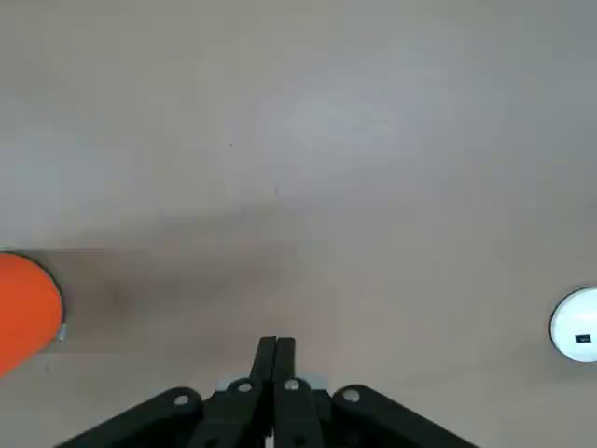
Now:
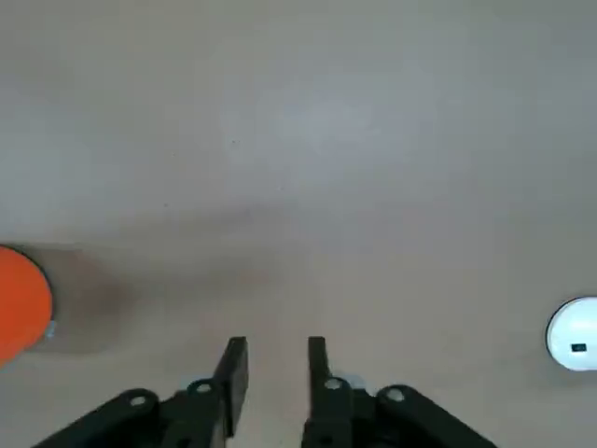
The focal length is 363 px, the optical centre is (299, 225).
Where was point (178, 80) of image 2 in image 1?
[175, 85]
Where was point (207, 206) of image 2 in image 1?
[208, 207]
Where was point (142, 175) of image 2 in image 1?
[143, 178]
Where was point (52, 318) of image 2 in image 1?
[63, 320]
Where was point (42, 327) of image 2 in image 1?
[53, 329]
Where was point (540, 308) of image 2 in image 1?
[543, 300]
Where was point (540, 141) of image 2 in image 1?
[539, 132]
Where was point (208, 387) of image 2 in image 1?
on the gripper
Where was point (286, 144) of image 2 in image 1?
[283, 144]
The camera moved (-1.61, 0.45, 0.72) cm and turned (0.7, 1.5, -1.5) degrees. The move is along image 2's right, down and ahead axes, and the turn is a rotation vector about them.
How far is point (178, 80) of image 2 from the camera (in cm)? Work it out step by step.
Same point in image 1: (175, 85)
Lens distortion: small
Corrected for the turn = (175, 85) rotated by (-0.7, -1.5, 1.5) degrees = (169, 85)
Parallax in x = 169 - 178 = -9 px, too small to triangulate
Depth ~ 53.4 cm
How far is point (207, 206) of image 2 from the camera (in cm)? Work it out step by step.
Same point in image 1: (208, 207)
Lens distortion: small
Corrected for the turn = (208, 207) rotated by (-0.7, -1.5, 1.5) degrees = (198, 209)
Parallax in x = 198 - 207 = -9 px, too small to triangulate
Depth ~ 56.6 cm
